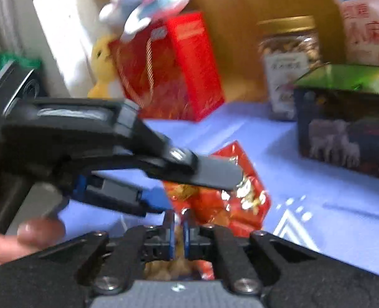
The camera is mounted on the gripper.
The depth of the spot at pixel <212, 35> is 44 centimetres.
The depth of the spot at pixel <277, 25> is 27 centimetres.
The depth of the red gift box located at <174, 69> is 38 centimetres.
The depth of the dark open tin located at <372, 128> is 16 centimetres.
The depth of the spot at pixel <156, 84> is 43 centimetres.
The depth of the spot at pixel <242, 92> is 46 centimetres.
